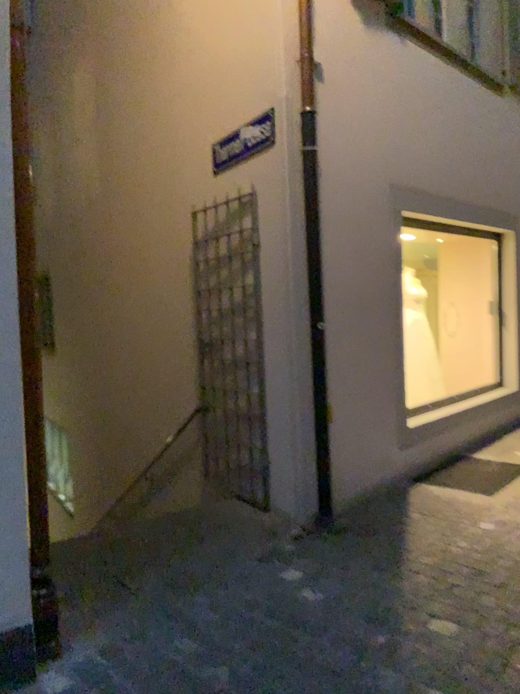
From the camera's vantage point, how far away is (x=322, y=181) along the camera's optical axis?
3.78 m

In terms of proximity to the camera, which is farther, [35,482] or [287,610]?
[287,610]

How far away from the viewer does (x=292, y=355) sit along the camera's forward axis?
11.8 feet

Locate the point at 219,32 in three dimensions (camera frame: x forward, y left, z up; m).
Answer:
(4.05, 0.28, 2.15)

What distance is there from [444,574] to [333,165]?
101 inches

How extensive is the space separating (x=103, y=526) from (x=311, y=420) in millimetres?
1500

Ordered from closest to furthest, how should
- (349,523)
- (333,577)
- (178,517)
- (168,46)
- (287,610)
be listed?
(287,610) → (333,577) → (349,523) → (178,517) → (168,46)

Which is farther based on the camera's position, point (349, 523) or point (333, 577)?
point (349, 523)

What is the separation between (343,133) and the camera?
394 cm

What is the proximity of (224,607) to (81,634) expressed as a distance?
62cm

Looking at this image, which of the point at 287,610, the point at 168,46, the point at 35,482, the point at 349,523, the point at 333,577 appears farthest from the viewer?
the point at 168,46

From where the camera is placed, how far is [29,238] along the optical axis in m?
2.29

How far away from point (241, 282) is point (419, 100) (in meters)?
2.25

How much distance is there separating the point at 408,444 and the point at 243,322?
1826 mm

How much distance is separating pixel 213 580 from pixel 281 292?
66.2 inches

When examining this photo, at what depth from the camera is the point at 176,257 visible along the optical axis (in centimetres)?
495

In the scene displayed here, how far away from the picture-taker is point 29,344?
2299mm

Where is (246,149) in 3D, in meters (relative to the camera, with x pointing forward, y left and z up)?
(3.80, 0.08, 1.25)

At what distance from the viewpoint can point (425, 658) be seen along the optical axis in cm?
222

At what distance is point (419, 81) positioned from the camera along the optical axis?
4.73 meters

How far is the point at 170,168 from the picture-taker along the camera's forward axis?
15.4 ft

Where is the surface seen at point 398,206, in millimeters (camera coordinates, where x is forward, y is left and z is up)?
(4547, -1094, 1047)

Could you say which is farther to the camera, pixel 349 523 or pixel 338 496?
pixel 338 496
